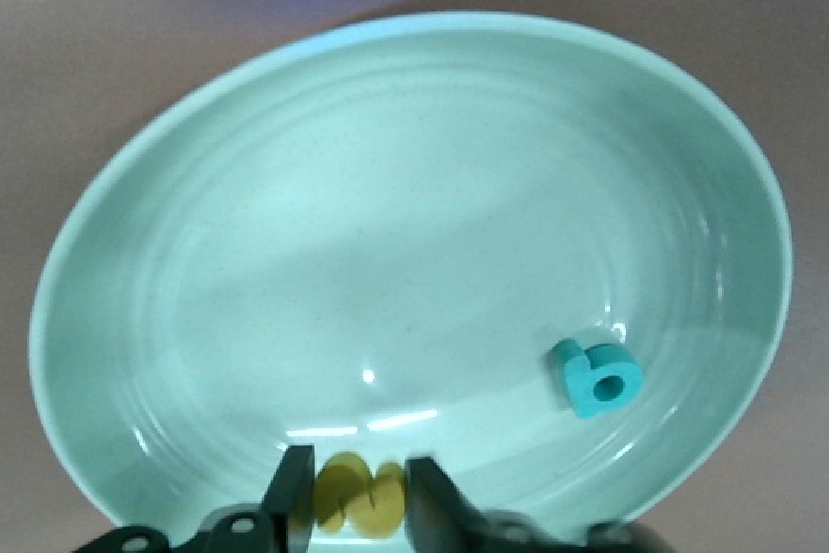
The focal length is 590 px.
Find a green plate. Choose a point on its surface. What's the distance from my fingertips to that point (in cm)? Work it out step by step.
Where the fingertips would meet: at (368, 482), depth ~ 16.4 cm
Green plate: at (421, 203), depth ~ 15.1 cm
Forward = object depth - fingertip depth = 15.1 - 16.4 = -1.3 cm
Right of the fingertips ~ 1.4 cm
Down from the fingertips ~ -7.6 cm
Total distance = sqrt(forward**2 + right**2 + down**2) = sqrt((-1.3)**2 + 1.4**2 + (-7.6)**2) = 7.8 cm
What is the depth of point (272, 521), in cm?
12.0
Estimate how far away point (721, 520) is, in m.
0.260
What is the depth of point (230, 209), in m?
0.143
